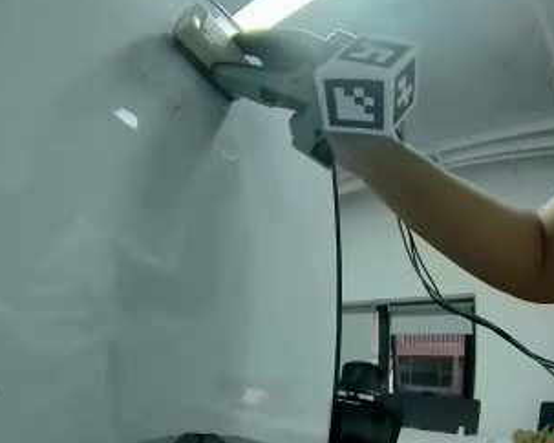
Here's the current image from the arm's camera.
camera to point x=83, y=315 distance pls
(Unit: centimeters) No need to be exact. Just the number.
13
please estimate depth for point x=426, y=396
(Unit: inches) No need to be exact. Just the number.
79
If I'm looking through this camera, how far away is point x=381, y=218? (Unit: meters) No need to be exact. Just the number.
2.68
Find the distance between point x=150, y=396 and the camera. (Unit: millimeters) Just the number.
154
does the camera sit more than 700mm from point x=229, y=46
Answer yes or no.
no
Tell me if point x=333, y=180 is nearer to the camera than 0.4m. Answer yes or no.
no
